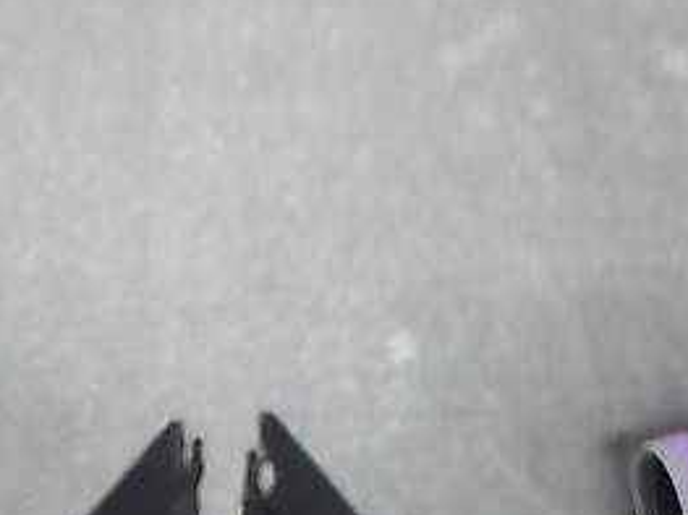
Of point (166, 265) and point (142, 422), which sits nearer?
point (142, 422)

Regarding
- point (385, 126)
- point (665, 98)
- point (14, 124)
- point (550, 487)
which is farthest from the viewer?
point (665, 98)

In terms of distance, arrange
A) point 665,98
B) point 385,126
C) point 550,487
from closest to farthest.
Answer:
point 550,487, point 385,126, point 665,98

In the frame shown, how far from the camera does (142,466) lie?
111 millimetres

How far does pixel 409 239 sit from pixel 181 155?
0.072 metres

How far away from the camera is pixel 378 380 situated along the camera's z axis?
0.330m

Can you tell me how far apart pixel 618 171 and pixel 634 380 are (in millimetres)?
71

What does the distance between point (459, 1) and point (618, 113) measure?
65 mm

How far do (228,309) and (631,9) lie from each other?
0.186 meters

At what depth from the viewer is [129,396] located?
31.3 cm

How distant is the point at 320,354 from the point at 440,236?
0.055m

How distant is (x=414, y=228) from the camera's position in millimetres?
357

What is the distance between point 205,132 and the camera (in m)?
0.361

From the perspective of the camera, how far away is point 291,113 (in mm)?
370

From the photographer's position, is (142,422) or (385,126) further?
(385,126)

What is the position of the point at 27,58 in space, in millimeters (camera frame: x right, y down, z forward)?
(-99, -62, 363)

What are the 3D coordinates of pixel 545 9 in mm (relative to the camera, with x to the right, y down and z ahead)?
(69, -85, 412)

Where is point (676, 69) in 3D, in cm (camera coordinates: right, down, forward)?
(11.0, -6.3, 40.7)

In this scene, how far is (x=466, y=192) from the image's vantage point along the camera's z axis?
14.44 inches

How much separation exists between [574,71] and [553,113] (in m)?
0.020

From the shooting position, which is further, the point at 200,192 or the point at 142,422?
the point at 200,192

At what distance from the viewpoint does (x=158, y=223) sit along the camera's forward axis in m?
0.341

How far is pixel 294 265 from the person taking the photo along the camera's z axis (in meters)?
0.343
